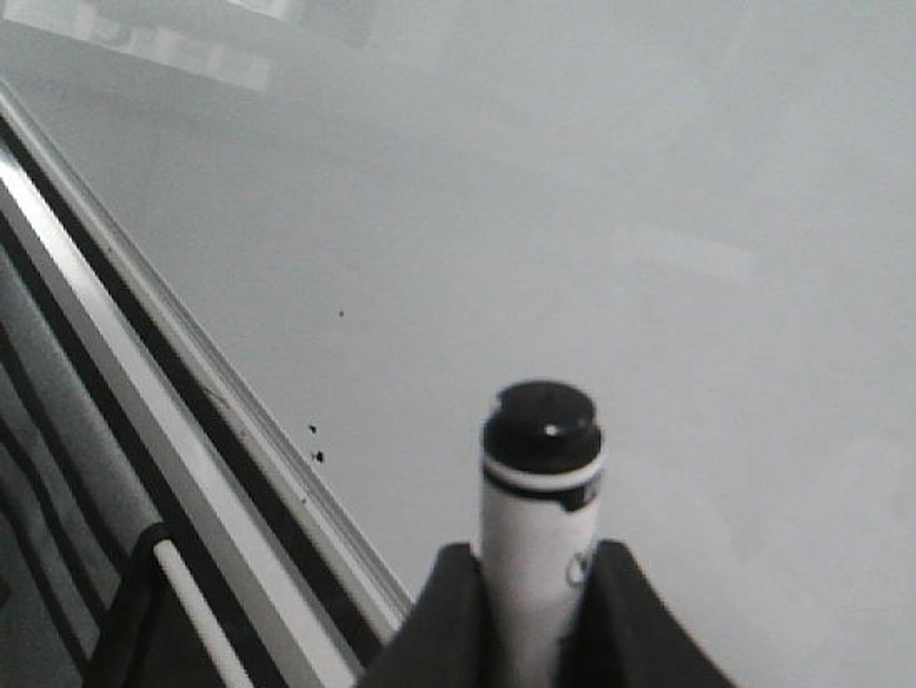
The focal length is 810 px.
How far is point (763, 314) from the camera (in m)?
0.201
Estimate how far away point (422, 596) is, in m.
0.097
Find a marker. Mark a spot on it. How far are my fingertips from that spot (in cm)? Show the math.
Where the fingertips would meet: at (545, 605), depth ~ 11.7 cm
Marker: at (543, 438), depth ~ 9.0 cm
Ahead = object depth - fingertip depth = 9.0 - 11.7 = -2.7 cm
Right of the fingertips ~ 0.0 cm
Down from the fingertips ~ -2.6 cm
Straight-line distance = sqrt(ahead**2 + right**2 + down**2) = sqrt((-2.7)**2 + 0.0**2 + (-2.6)**2) = 3.7 cm
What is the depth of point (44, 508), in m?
0.487
